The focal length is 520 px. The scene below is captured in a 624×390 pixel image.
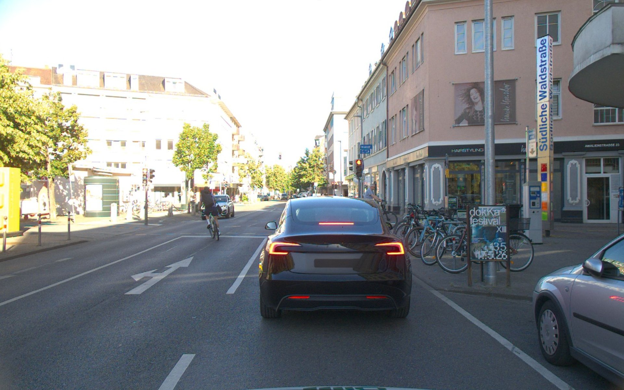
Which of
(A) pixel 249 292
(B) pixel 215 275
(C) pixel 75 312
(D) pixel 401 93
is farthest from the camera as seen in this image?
(D) pixel 401 93

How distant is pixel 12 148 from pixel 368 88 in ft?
112

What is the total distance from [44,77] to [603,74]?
82.7 metres

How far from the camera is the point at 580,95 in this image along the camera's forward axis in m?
12.8

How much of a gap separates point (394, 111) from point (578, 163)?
14.7 m

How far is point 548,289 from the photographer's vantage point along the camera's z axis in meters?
4.99

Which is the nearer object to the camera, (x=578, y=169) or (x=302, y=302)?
(x=302, y=302)

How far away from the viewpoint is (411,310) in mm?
6269

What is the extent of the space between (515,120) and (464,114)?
2.44 m

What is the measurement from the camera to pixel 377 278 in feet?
18.2

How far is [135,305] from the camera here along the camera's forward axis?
7221 millimetres

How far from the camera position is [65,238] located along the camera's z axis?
19822mm

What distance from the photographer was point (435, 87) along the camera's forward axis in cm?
2735

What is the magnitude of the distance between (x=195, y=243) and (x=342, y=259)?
1180 cm

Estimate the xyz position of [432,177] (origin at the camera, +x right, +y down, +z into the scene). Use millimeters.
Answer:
(6008, -683, 27298)

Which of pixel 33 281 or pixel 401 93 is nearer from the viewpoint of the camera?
pixel 33 281

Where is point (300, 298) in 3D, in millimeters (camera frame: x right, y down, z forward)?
(-177, 1099, 5687)

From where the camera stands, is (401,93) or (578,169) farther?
(401,93)

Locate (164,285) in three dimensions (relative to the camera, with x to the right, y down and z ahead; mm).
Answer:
(-2563, 1512, 8843)

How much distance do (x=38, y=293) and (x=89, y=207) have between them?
1172 inches

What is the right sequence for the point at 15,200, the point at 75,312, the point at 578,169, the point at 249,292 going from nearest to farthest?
the point at 75,312
the point at 249,292
the point at 15,200
the point at 578,169

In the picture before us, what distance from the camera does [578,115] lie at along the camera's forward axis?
82.6ft

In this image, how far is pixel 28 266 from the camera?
40.5 ft
